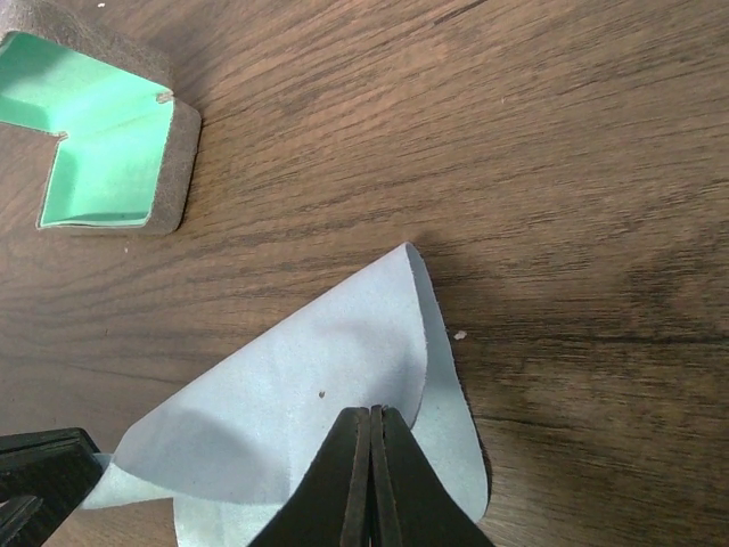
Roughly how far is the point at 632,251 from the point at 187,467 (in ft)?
0.45

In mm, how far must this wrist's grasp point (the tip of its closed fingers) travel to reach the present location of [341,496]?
36

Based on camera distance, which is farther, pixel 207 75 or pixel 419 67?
pixel 207 75

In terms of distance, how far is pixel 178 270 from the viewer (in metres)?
0.21

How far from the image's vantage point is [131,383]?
0.730 feet

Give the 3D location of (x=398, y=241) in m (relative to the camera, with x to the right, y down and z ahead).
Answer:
(0.011, -0.010, 0.139)

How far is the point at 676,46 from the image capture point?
10.1 centimetres

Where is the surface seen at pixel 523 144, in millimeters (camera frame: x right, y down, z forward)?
(44, -35, 120)

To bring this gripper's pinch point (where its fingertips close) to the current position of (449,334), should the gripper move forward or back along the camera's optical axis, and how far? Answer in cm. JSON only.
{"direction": "forward", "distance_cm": 2.8}

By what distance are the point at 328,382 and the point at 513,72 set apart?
10.1 cm

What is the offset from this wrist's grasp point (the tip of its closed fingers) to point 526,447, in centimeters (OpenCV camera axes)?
(3.8, 0.7, 1.1)

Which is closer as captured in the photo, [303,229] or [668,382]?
[668,382]

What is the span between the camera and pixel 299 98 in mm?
182

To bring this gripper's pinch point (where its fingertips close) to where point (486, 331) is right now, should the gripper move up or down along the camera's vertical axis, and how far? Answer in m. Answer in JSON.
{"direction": "up", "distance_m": 0.019}

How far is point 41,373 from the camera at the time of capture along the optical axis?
29.7 cm

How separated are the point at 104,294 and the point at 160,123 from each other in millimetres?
105

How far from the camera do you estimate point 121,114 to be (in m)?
0.25

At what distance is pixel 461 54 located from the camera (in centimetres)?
13.7

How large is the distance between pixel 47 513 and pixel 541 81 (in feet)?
0.61

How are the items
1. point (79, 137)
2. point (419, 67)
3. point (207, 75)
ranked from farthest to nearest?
point (79, 137) > point (207, 75) > point (419, 67)

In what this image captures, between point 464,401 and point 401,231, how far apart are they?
0.177 ft

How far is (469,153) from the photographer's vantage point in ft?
0.42

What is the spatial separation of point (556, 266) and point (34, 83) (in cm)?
29.4

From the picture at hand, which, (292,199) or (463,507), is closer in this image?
(463,507)

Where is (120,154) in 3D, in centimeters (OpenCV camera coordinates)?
(-15.1, -7.4, 27.5)

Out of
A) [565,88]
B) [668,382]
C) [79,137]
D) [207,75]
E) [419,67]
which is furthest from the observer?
[79,137]

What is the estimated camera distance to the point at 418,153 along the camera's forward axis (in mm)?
140
